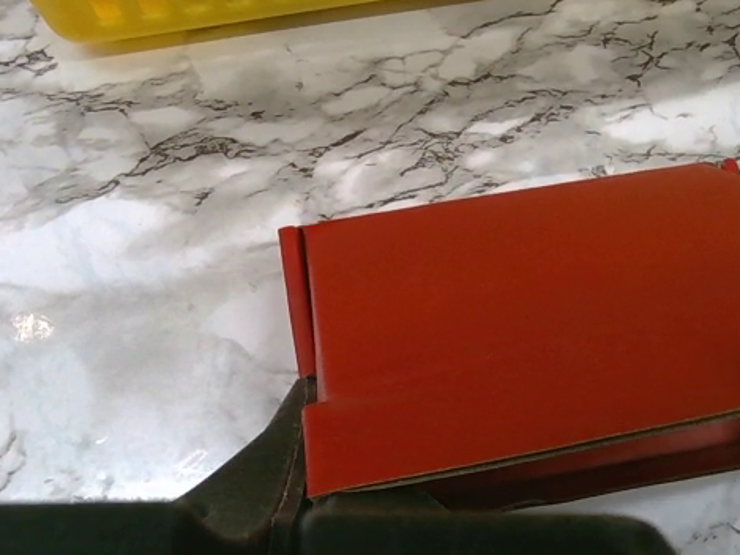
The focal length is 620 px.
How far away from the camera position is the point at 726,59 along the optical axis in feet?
0.759

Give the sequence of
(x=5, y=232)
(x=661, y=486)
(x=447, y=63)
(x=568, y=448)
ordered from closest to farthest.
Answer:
(x=568, y=448)
(x=661, y=486)
(x=5, y=232)
(x=447, y=63)

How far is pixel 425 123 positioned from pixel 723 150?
0.102m

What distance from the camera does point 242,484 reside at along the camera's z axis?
0.083 metres

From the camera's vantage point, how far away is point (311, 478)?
8.5cm

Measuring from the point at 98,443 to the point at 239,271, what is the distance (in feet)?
0.214

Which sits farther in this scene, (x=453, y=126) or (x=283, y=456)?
(x=453, y=126)

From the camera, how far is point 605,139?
0.216 m

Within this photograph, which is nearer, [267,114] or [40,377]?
[40,377]

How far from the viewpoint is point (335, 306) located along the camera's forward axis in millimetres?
132

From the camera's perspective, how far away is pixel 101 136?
0.212 meters

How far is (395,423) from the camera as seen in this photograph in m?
0.091

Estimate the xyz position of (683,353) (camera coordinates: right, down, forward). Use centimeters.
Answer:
(5.0, 1.2, 9.9)

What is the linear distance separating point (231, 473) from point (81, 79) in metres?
0.185

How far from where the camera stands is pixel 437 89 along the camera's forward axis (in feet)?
0.731

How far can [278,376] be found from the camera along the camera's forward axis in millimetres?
180

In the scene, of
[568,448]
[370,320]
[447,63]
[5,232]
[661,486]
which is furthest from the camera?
[447,63]

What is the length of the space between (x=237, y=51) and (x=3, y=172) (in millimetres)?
91

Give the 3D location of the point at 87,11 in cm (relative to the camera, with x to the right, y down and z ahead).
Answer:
(-9.1, -8.5, 20.0)

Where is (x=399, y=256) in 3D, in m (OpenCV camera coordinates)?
(0.007, -0.005, 0.149)

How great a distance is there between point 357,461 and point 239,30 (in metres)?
0.193

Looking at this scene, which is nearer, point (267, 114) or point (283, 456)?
point (283, 456)

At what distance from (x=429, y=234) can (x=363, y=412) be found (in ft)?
0.239
